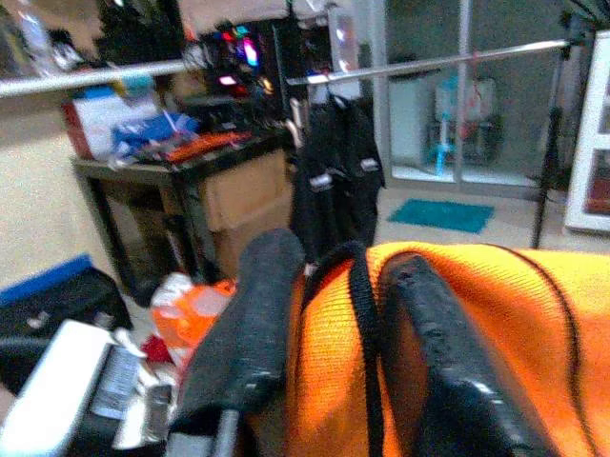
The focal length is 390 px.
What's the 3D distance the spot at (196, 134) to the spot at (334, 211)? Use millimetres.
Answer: about 758 mm
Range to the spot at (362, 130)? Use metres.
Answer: about 1.036 m
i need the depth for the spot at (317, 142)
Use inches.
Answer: about 36.7 in
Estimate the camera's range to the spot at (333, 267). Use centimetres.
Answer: about 9.6 cm
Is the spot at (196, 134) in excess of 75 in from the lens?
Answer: no
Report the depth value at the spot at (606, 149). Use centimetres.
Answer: about 143.3 cm
